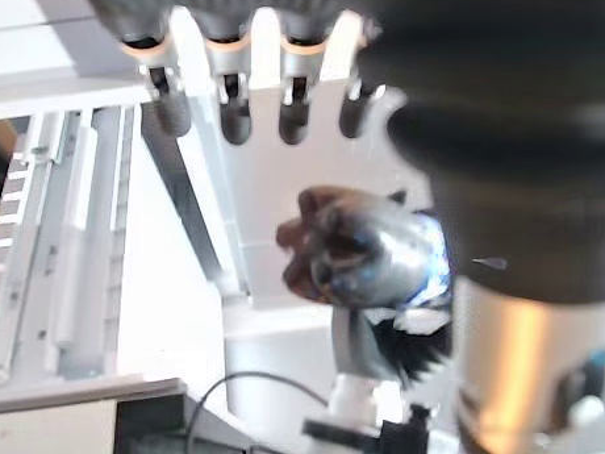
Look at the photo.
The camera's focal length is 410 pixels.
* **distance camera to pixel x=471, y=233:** 7.5 cm
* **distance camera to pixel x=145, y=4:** 8.5 cm
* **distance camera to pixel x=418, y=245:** 22.8 cm
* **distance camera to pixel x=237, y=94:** 16.1 cm
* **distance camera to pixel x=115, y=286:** 34.5 cm
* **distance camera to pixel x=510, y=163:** 6.3 cm
